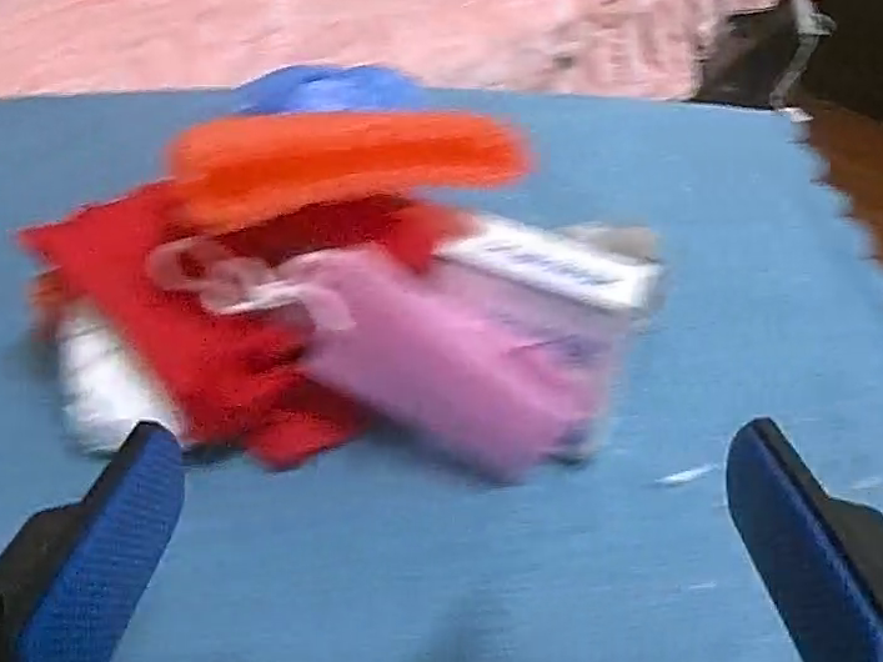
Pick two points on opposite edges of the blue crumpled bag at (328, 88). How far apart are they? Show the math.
True span ≈ 9.1 cm
Edges: (233, 91), (421, 87)
Span in the image = √((421 - 233)² + (91 - 87)²) = 188 px
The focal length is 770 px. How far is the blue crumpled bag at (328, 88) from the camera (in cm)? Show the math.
Distance from the camera = focal length × true span / span in the image = 770 × 9.1 / 188 = 37.3 cm
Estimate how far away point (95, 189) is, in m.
0.35
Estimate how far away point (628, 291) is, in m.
0.21
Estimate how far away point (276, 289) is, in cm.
20.5
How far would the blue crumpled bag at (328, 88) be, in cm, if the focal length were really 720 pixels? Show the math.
Distance from the camera = focal length × true span / span in the image = 720 × 9.1 / 188 = 34.9 cm
